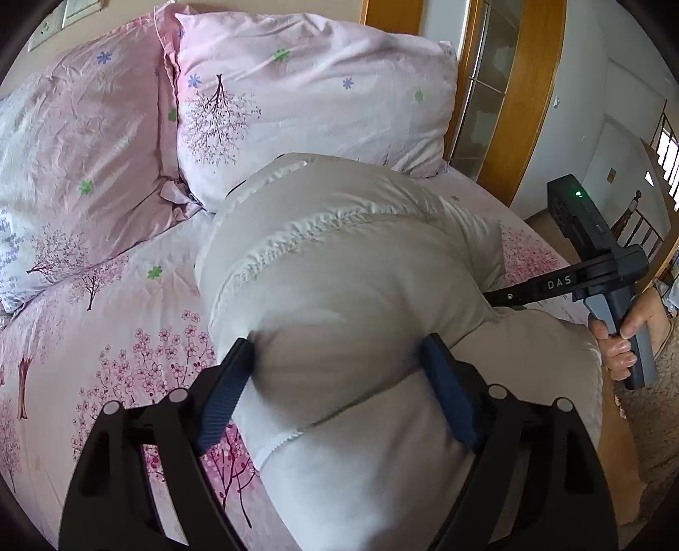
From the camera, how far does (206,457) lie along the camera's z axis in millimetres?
154

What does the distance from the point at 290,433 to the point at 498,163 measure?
6.022ft

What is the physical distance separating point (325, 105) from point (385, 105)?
0.099 metres

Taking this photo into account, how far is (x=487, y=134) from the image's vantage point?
1.269 meters

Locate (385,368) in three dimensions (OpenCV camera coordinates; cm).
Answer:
(1.9, 3.6, 9.9)

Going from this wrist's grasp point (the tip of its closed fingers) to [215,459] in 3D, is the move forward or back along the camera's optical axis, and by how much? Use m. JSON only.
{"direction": "forward", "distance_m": 0.024}

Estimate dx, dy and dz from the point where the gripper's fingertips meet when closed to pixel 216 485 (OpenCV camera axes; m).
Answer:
(-0.094, 0.128, 0.009)

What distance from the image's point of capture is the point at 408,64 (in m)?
0.316

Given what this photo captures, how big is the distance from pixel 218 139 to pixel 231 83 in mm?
87

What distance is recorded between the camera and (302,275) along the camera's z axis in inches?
4.61

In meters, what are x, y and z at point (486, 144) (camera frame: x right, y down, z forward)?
(0.975, -0.867, 1.336)

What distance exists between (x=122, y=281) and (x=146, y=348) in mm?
124

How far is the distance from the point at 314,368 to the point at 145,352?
22.1cm

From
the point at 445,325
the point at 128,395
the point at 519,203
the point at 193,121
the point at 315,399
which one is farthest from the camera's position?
the point at 519,203

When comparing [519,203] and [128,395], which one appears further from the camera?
[519,203]

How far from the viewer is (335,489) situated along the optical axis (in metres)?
0.067

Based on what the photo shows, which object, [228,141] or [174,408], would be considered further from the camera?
[228,141]

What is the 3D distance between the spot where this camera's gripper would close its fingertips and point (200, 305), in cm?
19.5

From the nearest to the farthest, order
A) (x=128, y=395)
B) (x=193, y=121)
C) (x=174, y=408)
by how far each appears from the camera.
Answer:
(x=174, y=408) → (x=128, y=395) → (x=193, y=121)

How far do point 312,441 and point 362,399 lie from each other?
0.081 ft

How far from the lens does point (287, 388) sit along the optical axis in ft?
0.316

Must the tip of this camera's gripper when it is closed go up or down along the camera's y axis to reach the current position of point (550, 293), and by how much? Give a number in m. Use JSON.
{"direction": "up", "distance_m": 0.023}

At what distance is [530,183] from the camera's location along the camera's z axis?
4.591 feet

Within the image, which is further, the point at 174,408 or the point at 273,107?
the point at 273,107

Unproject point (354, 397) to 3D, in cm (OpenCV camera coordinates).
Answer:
(0.6, 4.5, 9.2)

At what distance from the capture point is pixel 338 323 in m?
0.105

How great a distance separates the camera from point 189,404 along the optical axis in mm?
65
